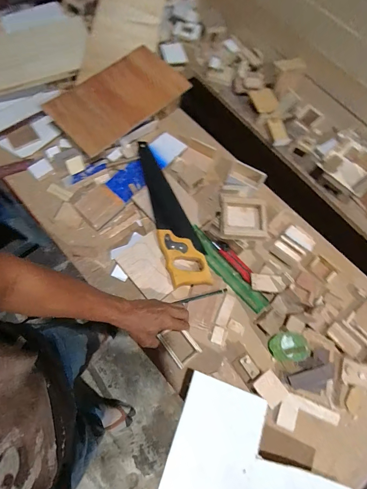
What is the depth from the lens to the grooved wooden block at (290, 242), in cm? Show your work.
Opposite edges: (305, 231), (282, 261)
Physical size across the view: about 9.1 cm
Apparent size = sqrt((305 - 282)^2 + (261 - 231)^2) = 38 px
Focal length: about 280 px
Depth = focal length * physical size / apparent size = 280 * 9.1 / 38 = 67.1 cm
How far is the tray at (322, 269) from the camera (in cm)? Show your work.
Opposite edges: (311, 259), (333, 278)
Physical size across the view: about 7.0 cm
Apparent size = sqrt((333 - 311)^2 + (278 - 259)^2) = 29 px
Depth = focal length * physical size / apparent size = 280 * 7.0 / 29 = 67.6 cm
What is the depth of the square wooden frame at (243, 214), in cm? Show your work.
Opposite edges: (220, 216), (267, 216)
Physical size across the view: about 10.5 cm
Apparent size = 267 - 220 = 47 px
Depth = focal length * physical size / apparent size = 280 * 10.5 / 47 = 62.6 cm
